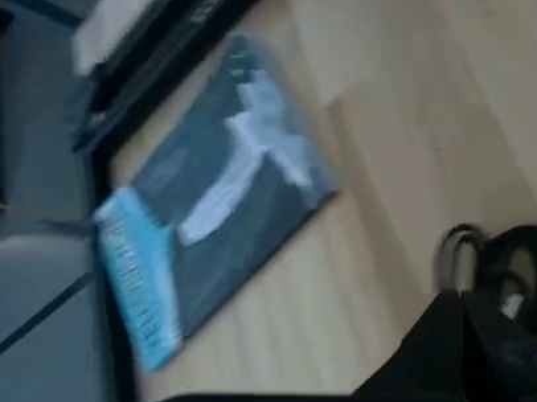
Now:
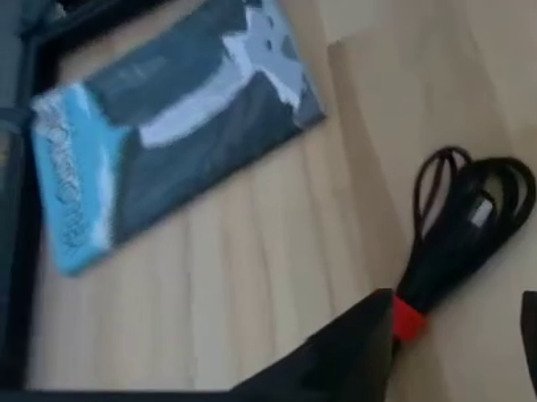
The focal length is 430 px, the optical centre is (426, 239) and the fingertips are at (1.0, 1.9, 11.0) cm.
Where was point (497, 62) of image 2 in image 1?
[506, 100]
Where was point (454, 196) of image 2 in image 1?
[482, 276]
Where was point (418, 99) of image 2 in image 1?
[427, 159]
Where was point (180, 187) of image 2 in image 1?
[224, 280]
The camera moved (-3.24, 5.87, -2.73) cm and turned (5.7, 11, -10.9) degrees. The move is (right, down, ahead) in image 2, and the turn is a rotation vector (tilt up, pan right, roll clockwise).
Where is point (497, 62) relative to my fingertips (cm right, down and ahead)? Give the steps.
Same point in image 1: (506, 100)
Lens distortion: small
With the camera's turn undone = (506, 100) rotated by (-5.7, -11, 10.9) degrees = (442, 157)
Shift in y = 157 - 62 = 95 px
Pixels from centre = 157 - 239 = -82 px
Depth = (focal length * move down - pixels from centre * move ahead) / shift = (430 * 5.87 - (-82) * (-2.73)) / 95 = (2524.1 - 223.86) / 95 = 2300.24 / 95 = 24.2 cm
Right of the camera = (x - centre x) * depth / focal length = (497 - 426) * 24.2 / 430 = 4.0 cm
Down from the camera = (y - centre y) * depth / focal length = (62 - 239) * 24.2 / 430 = -10.0 cm
From the fingertips = (right, down, depth) - fingertips = (4.0, -10.0, 24.2) - (1.0, 1.9, 11.0) = (3.0, -11.9, 13.2) cm
Between the fingers? no
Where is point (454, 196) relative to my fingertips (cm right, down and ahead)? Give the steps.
Same point in image 1: (482, 276)
Lens distortion: small
With the camera's turn undone = (482, 276) rotated by (-5.7, -11, 10.9) degrees = (388, 321)
Shift in y = 321 - 196 = 125 px
Pixels from centre = 321 - 239 = 82 px
Depth = (focal length * move down - pixels from centre * move ahead) / shift = (430 * 5.87 - 82 * (-2.73)) / 125 = (2524.1 - (-223.86)) / 125 = 2747.96 / 125 = 22.0 cm
Right of the camera = (x - centre x) * depth / focal length = (454 - 426) * 22.0 / 430 = 1.4 cm
Down from the camera = (y - centre y) * depth / focal length = (196 - 239) * 22.0 / 430 = -2.2 cm
From the fingertips = (right, down, depth) - fingertips = (1.4, -2.2, 22.0) - (1.0, 1.9, 11.0) = (0.4, -4.1, 11.0) cm
Between the fingers? no
